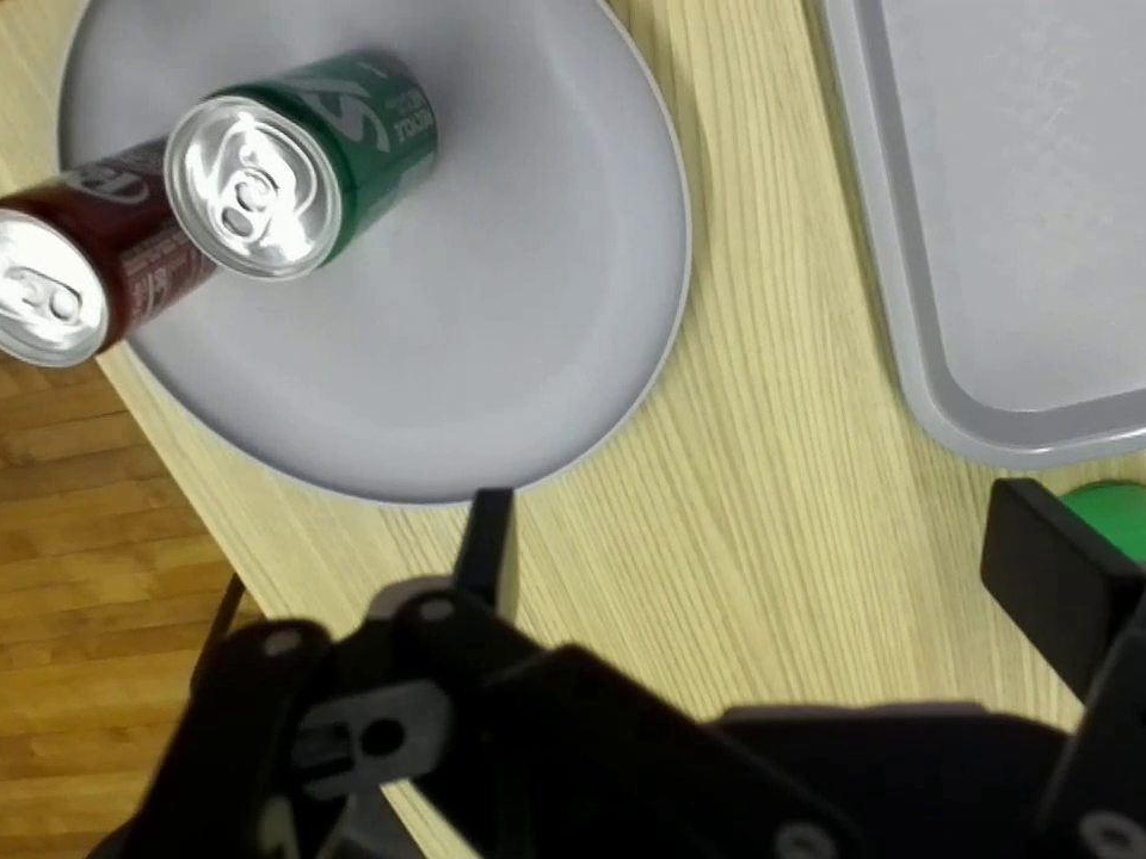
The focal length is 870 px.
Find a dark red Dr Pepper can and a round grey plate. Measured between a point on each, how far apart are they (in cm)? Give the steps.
Dark red Dr Pepper can: at (73, 258), depth ≈ 27.6 cm
Round grey plate: at (423, 374), depth ≈ 40.1 cm
Gap across the image ≈ 9.2 cm
Depth gap = 40.1 − 27.6 = 12.5 cm
Total distance = √(gap across the image² + depth gap²) = √(9.2² + 12.5²) = 15.5 cm
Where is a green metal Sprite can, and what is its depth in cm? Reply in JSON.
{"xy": [301, 150], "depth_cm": 25.0}
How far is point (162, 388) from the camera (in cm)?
40.7
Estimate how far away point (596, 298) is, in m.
0.37
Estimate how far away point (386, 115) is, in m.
0.29
